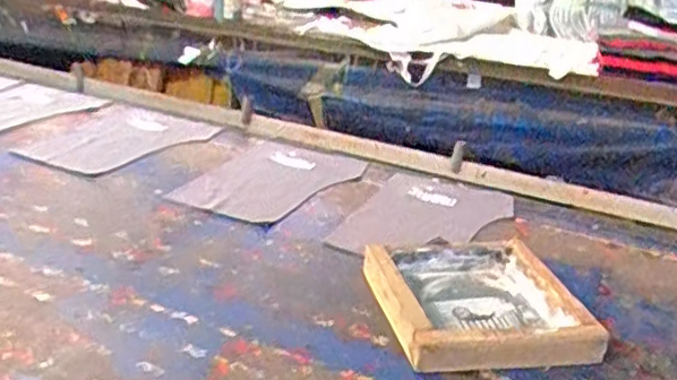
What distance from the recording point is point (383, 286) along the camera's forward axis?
92.4 cm

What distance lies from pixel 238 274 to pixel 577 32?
1774mm

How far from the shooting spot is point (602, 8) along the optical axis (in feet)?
7.519

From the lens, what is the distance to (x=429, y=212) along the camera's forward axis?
116.0cm

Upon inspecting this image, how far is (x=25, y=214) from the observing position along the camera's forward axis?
3.441ft

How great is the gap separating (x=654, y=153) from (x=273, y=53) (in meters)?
1.095

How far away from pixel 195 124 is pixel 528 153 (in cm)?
99.5

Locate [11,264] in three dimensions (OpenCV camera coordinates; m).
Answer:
(-0.433, 0.098, 0.926)

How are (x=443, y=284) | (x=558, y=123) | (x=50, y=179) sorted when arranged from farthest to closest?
(x=558, y=123) → (x=50, y=179) → (x=443, y=284)

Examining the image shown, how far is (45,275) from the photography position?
2.997 feet

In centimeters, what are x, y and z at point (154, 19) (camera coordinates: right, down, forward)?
(-56.8, -52.6, 216.1)

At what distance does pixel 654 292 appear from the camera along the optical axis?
1025 mm

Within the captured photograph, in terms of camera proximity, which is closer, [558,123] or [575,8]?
[558,123]

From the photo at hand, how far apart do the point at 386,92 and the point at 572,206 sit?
84.1 cm

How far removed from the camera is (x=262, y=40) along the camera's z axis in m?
2.075

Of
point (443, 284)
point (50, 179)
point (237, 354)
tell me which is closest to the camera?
point (237, 354)

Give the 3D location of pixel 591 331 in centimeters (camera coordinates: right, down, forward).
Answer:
(31.3, 17.6, 86.4)

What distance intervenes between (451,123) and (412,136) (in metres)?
0.119

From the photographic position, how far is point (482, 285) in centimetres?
99.9

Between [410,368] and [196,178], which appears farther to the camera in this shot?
[196,178]

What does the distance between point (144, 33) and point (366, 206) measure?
1.331 metres

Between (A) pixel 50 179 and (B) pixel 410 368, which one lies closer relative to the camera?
(B) pixel 410 368

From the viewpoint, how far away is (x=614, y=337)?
0.899 metres
